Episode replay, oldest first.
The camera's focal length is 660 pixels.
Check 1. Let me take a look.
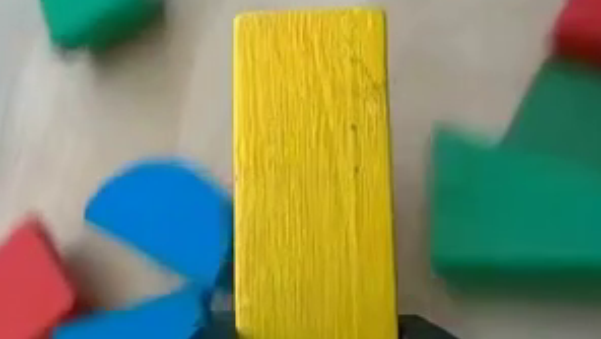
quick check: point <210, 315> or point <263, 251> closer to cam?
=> Point <263, 251>
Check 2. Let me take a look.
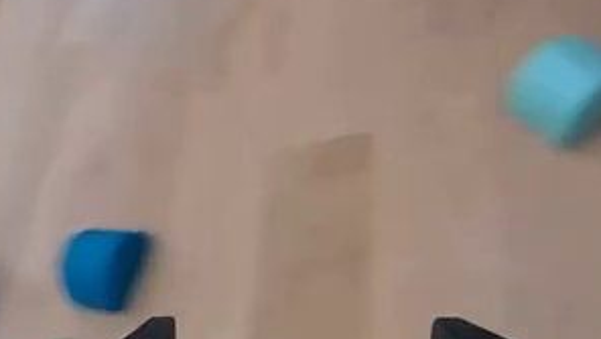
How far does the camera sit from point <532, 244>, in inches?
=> Approximately 8.8 inches
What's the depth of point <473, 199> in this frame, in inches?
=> Approximately 9.5 inches
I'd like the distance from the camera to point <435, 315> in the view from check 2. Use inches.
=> Approximately 8.7 inches
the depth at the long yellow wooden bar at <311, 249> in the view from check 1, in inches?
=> Approximately 3.8 inches
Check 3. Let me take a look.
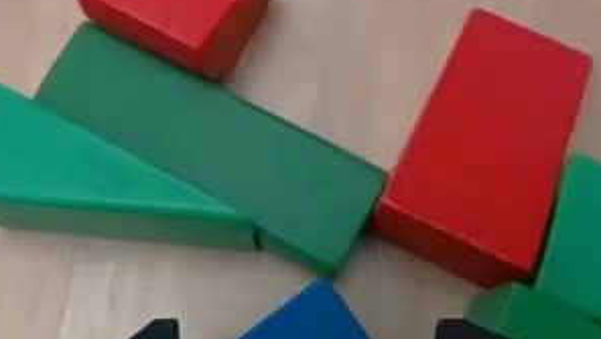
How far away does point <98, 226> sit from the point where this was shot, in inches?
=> Approximately 5.1 inches
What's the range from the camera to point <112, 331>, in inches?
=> Approximately 5.4 inches
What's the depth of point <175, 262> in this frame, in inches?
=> Approximately 5.6 inches
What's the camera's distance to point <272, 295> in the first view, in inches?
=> Approximately 3.8 inches
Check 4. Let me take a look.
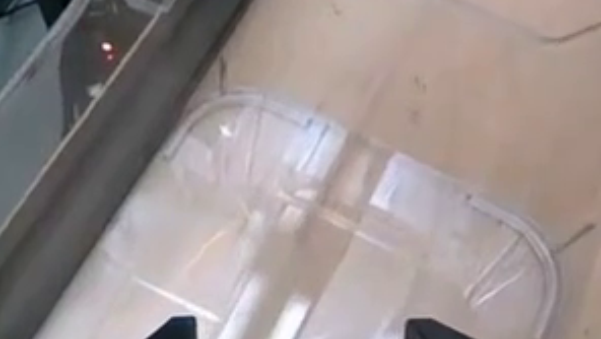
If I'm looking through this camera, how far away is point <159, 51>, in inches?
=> Approximately 8.9 inches
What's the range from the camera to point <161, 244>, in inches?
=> Approximately 8.5 inches
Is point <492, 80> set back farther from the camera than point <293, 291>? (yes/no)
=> Yes
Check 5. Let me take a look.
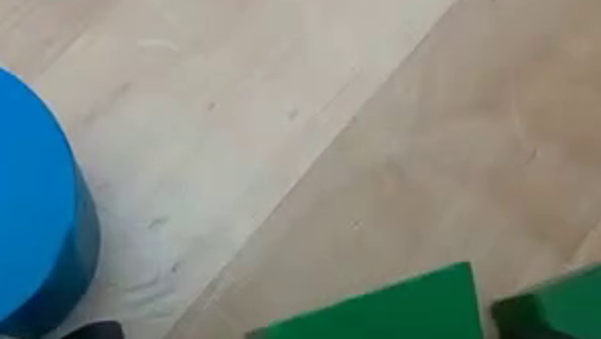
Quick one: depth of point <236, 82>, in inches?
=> Approximately 4.7 inches
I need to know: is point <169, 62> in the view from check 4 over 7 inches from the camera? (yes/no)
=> Yes
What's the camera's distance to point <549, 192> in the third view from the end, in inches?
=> Approximately 5.1 inches
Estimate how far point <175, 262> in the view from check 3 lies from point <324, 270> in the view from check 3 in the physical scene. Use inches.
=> Approximately 1.3 inches
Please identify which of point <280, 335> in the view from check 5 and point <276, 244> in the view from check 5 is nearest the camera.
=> Point <280, 335> in the view from check 5
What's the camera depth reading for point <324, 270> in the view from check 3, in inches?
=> Approximately 5.2 inches
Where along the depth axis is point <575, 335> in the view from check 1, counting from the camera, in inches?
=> Approximately 5.0 inches
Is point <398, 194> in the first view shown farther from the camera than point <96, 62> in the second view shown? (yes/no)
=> No
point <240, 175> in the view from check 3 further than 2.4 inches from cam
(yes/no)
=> Yes
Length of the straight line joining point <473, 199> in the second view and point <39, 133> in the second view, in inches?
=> Approximately 10.4 inches
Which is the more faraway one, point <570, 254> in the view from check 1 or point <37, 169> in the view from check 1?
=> Point <37, 169> in the view from check 1
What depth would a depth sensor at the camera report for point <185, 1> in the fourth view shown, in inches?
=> Approximately 9.2 inches
